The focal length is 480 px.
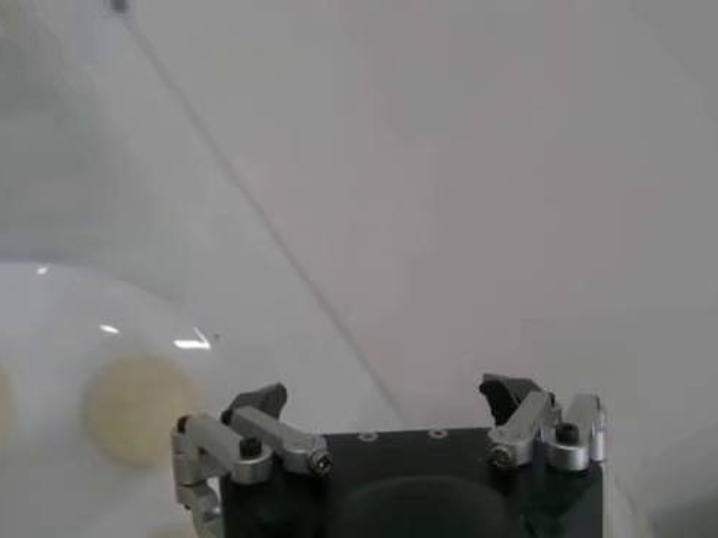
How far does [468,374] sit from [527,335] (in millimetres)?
95

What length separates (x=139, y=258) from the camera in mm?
472

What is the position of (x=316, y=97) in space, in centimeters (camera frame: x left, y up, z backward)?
(5.3, 21.3, -60.1)

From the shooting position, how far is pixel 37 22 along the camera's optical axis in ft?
1.787

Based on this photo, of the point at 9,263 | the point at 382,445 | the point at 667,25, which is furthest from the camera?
the point at 667,25

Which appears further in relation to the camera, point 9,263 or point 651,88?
point 651,88

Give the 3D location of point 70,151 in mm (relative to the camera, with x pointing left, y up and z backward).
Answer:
(286, 117, -478)

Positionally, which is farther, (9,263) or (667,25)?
(667,25)

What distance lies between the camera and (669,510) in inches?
22.55

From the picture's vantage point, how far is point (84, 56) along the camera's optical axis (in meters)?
0.577

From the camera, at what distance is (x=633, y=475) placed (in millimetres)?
578

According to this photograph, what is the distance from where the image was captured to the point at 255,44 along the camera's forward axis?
2.001ft

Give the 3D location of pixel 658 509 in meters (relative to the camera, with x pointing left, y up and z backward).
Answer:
(-0.367, -0.294, -0.576)

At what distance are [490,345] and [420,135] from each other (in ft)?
0.894

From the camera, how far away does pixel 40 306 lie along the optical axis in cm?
35.3

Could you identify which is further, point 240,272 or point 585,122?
point 240,272

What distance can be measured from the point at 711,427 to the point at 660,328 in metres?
0.131

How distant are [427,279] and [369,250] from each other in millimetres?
85

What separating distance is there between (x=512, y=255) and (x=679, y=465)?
1.040 feet

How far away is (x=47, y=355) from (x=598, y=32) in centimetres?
56.1

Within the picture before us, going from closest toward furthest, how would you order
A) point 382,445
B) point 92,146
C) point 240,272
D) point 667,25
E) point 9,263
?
point 382,445
point 9,263
point 667,25
point 92,146
point 240,272

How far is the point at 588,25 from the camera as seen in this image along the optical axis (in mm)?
474

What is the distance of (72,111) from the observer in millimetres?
511
